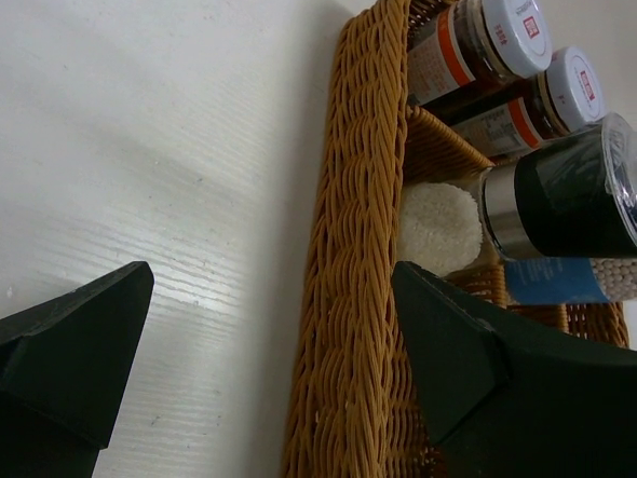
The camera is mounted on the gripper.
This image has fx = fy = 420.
the wicker tray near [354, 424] left-right relation to gripper	Right
